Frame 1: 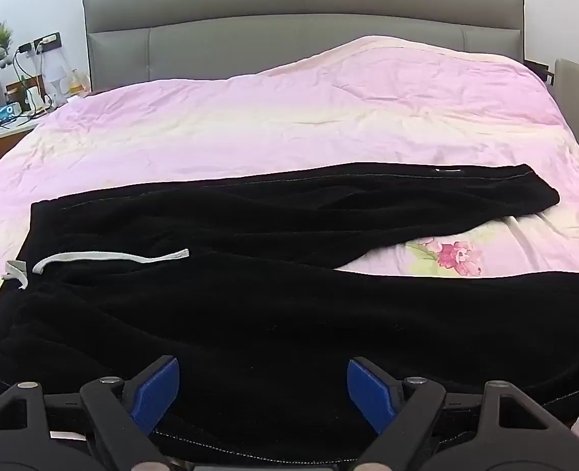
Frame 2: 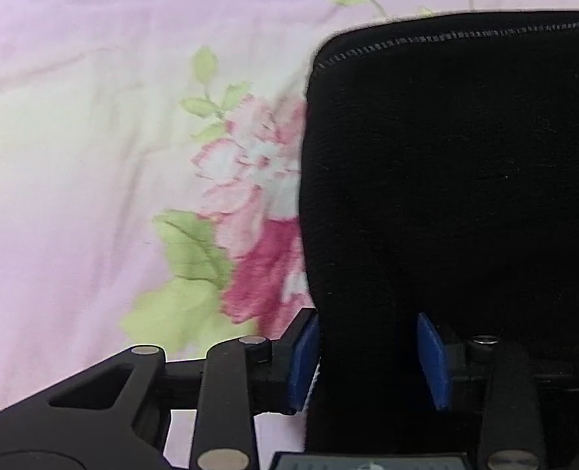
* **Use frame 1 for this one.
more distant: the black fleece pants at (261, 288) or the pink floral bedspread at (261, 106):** pink floral bedspread
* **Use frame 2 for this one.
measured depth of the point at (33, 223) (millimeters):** 257
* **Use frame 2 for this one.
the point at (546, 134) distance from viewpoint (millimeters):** 138
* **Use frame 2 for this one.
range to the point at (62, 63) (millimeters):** 306
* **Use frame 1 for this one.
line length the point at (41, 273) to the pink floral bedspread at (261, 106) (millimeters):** 720
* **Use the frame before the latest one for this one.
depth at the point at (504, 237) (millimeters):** 527
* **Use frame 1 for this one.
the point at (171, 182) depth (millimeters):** 624
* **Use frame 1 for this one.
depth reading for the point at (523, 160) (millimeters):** 733
